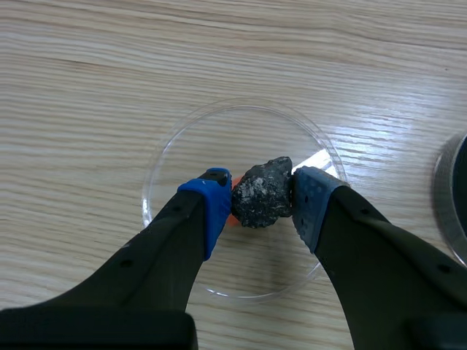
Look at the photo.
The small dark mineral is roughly 3cm across.
